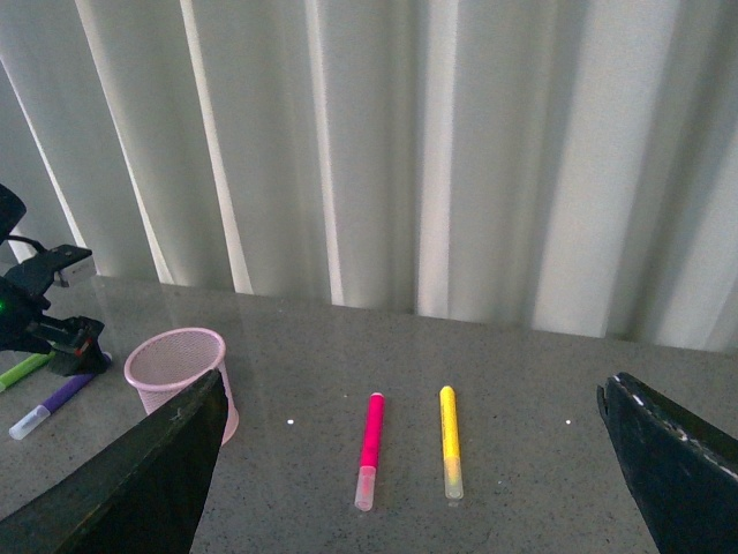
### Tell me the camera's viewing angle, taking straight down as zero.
Roughly 62°.

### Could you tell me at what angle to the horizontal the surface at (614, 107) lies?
Roughly 88°.

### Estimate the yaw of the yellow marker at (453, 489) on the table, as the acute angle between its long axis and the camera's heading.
Roughly 6°.

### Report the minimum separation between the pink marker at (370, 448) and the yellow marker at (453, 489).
Roughly 6.0 centimeters.

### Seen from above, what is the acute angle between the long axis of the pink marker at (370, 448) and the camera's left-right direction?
Roughly 84°.

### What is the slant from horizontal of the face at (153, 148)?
Roughly 87°.

